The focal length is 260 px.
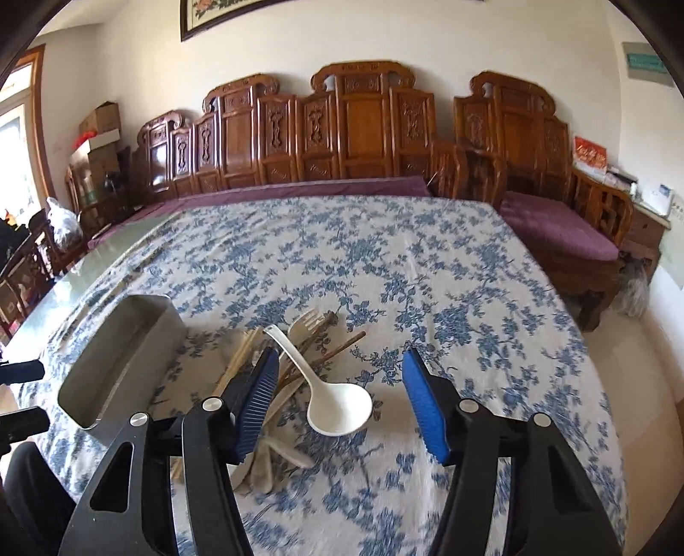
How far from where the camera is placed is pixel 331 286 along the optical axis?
37.1 centimetres

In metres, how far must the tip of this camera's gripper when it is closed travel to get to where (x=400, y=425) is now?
0.12

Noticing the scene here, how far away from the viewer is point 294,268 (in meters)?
0.41

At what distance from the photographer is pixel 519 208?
0.81 meters

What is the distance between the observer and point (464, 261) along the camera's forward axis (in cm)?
40.0

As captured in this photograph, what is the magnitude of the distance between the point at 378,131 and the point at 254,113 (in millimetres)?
693

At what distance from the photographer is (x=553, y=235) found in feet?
2.13

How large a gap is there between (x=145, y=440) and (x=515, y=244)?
57.7cm

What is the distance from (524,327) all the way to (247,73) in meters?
1.70

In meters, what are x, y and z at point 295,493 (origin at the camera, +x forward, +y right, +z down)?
(0.162, -0.036, 0.163)

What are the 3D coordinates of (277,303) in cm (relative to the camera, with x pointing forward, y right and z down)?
(35.3, -8.6, 1.9)

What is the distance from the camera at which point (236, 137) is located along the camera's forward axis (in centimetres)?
124.0

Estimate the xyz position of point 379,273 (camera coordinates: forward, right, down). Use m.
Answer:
(0.388, 0.058, -0.022)

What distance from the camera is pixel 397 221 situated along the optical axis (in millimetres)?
533

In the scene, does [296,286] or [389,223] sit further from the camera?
[389,223]

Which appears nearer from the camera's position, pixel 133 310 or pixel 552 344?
pixel 552 344

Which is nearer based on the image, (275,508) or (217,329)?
(275,508)

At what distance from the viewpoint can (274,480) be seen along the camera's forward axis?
0.17m

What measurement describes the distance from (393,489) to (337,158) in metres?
1.32

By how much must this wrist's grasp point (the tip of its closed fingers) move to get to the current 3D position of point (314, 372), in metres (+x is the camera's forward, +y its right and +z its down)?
(0.116, -0.026, 0.044)

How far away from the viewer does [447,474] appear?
16.2 cm

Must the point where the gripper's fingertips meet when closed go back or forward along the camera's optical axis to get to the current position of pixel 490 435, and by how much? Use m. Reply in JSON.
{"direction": "back", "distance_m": 0.071}

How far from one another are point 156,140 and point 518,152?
226.6 cm

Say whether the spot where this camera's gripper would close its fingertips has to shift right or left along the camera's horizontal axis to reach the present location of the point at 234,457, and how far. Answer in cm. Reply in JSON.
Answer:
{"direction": "left", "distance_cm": 3.2}

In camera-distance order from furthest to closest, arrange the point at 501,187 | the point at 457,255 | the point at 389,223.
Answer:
the point at 501,187
the point at 389,223
the point at 457,255

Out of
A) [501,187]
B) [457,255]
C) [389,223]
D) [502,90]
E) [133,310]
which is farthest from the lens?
[502,90]

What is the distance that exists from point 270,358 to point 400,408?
0.16 m
